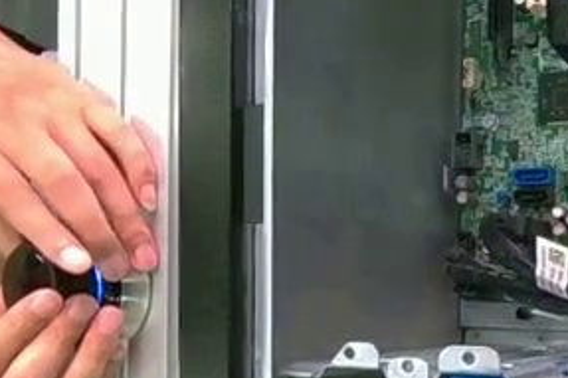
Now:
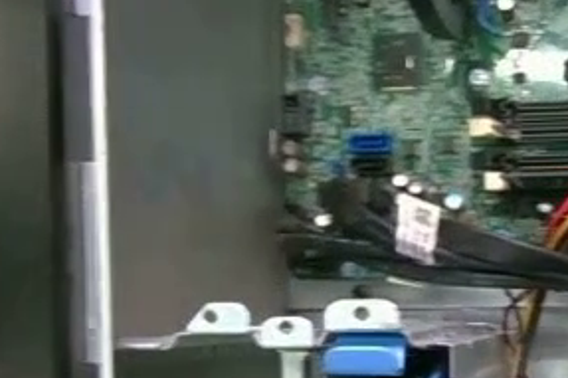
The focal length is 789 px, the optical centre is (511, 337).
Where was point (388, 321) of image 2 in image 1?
[491, 366]
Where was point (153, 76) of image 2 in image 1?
[325, 139]
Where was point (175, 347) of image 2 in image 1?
[324, 376]
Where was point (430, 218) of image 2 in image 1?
[563, 258]
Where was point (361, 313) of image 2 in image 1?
[468, 358]
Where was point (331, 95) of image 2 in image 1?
[501, 131]
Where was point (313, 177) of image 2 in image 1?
[483, 207]
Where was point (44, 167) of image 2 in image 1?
[225, 229]
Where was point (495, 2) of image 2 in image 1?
out of view
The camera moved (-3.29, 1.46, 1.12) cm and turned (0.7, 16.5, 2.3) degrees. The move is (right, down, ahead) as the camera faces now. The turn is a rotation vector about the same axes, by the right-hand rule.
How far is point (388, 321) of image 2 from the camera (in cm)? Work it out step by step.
Same point in image 1: (491, 366)
Lens distortion: small
Corrected for the turn = (491, 366) rotated by (-0.7, -16.5, -2.3) degrees = (257, 383)
Shift in x = 257 - 388 = -131 px
Pixels from centre = 257 - 511 = -254 px
Depth = (focal length × move right - pixels from centre × move ahead) / shift = (789 × (-3.29) - (-254) × 1.12) / (-131) = (-2595.81 - (-284.48)) / (-131) = -2311.33 / (-131) = 17.6 cm
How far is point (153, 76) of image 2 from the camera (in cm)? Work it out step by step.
Same point in image 1: (325, 139)
Lens distortion: small
Corrected for the turn = (325, 139) rotated by (-0.7, -16.5, -2.3) degrees = (52, 139)
Shift in x = 52 - 153 = -101 px
Pixels from centre = 52 - 511 = -459 px
Depth = (focal length × move right - pixels from centre × move ahead) / shift = (789 × (-3.29) - (-459) × 1.12) / (-101) = (-2595.81 - (-514.08)) / (-101) = -2081.73 / (-101) = 20.6 cm
